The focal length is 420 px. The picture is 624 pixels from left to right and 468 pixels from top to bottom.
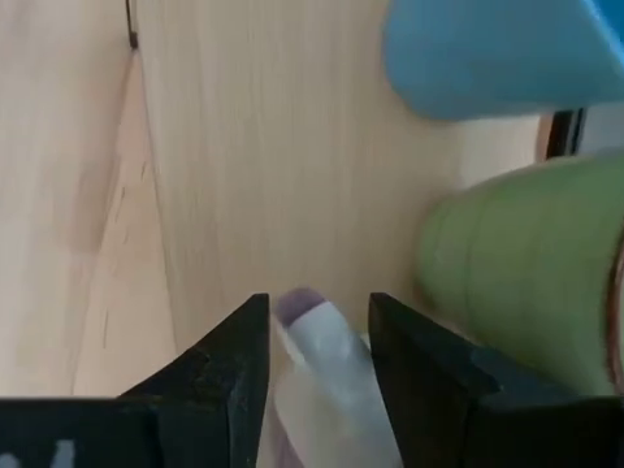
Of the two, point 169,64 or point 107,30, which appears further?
point 107,30

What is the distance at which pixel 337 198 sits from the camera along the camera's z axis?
0.198 meters

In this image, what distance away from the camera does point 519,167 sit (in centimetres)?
23.4

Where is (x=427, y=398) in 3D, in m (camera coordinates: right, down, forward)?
(0.020, 0.029, 0.075)

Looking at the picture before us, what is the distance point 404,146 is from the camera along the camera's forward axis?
20.8 centimetres

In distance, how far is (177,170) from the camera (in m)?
0.170

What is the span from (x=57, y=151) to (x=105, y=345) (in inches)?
5.62

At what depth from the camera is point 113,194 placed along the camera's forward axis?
0.960 ft

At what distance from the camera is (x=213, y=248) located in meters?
0.178

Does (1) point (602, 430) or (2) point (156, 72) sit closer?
(1) point (602, 430)

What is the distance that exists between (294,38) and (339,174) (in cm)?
6.3

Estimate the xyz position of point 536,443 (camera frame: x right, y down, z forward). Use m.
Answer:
(0.026, 0.024, 0.049)

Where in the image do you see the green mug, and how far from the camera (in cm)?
[534, 273], 13.1 cm

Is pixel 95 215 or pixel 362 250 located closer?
pixel 362 250

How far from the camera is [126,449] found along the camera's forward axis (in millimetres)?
34

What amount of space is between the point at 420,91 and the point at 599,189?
88 millimetres

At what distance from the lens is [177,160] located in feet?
0.557

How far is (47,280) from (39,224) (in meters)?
0.040
